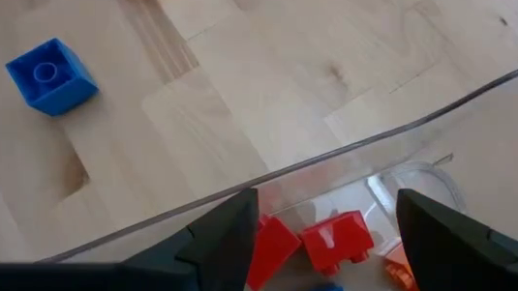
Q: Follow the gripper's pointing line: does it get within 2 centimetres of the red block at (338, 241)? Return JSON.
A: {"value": false}
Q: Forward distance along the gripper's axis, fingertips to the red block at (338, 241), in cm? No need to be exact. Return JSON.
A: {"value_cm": 4}
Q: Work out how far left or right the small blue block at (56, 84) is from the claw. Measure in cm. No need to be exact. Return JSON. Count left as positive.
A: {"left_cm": 15}
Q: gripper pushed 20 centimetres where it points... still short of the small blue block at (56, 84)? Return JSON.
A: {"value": false}
